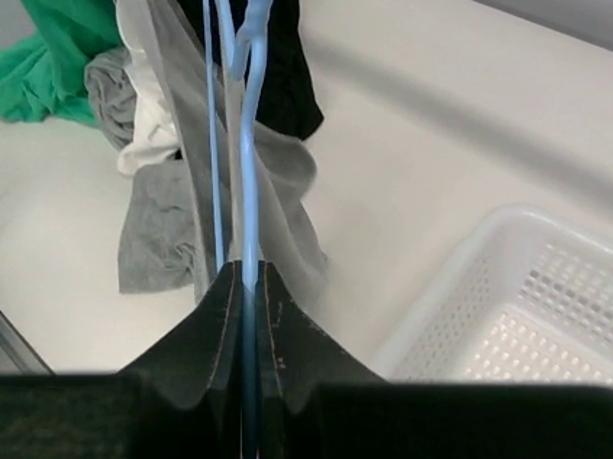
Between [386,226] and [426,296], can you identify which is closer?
[426,296]

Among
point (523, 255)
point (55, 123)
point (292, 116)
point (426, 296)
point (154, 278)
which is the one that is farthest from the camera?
point (55, 123)

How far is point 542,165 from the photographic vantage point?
0.63 meters

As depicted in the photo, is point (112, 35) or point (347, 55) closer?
point (112, 35)

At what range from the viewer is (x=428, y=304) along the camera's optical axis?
440mm

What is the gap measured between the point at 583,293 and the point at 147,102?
1.535 feet

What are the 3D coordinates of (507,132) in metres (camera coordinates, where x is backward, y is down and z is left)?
(-0.658, -0.110, -0.226)

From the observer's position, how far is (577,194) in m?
0.61

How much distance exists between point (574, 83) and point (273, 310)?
69.4 centimetres

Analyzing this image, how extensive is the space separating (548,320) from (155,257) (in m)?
0.38

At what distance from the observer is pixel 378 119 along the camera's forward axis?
683 millimetres

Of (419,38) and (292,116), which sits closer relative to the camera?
(292,116)

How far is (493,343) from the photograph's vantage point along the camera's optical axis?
524 millimetres

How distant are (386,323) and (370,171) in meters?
0.18

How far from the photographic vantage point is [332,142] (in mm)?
668

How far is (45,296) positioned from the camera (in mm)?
580

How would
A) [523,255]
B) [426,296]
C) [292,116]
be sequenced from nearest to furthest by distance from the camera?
1. [426,296]
2. [523,255]
3. [292,116]

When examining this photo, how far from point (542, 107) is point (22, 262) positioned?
619 millimetres

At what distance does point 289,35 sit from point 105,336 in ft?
1.38

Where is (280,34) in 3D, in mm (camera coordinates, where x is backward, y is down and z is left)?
(-669, -234, 32)

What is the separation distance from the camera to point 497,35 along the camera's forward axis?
74.6 centimetres

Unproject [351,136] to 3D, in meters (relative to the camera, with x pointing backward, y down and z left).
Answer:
(-0.670, -0.109, -0.052)

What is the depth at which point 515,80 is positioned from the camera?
2.297ft
